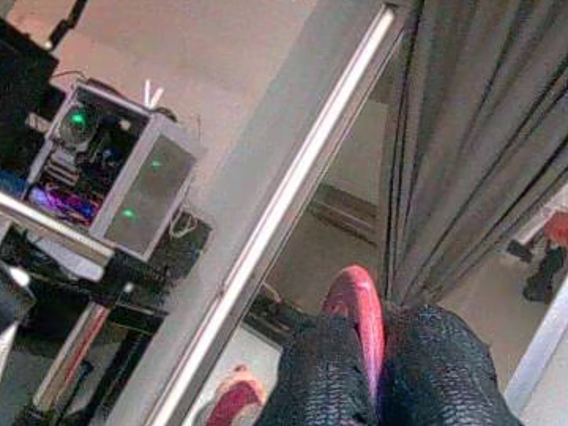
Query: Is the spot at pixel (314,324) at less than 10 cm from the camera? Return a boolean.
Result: True
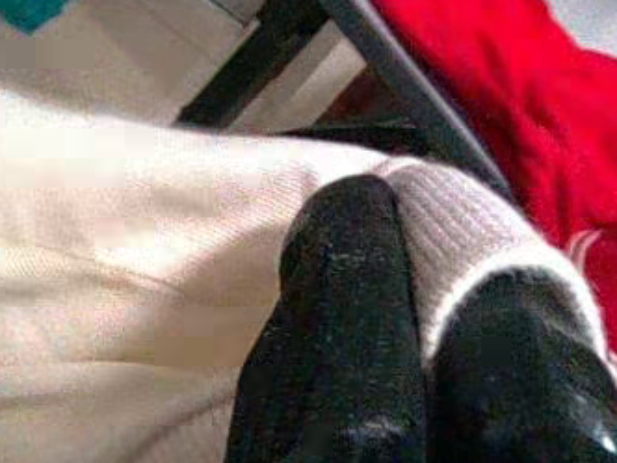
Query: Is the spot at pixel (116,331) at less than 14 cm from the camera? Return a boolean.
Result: True
